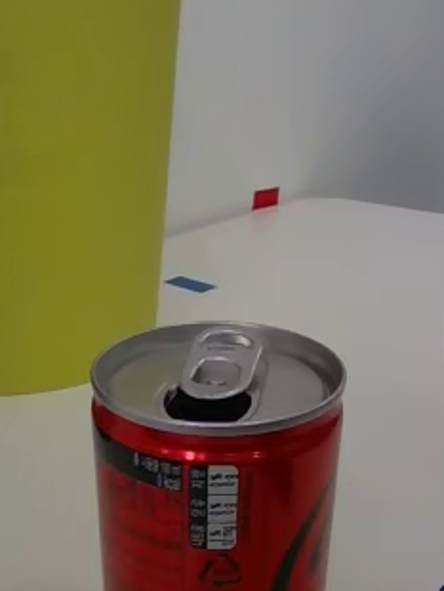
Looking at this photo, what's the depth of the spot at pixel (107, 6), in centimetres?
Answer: Around 32.6 centimetres
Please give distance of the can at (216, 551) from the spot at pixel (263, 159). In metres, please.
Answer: Around 0.640 metres
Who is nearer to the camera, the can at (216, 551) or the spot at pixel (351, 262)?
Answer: The can at (216, 551)
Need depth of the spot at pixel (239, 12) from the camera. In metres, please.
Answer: Around 0.679 metres
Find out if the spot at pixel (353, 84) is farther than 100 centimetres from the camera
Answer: No
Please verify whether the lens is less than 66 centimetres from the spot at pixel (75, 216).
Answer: Yes
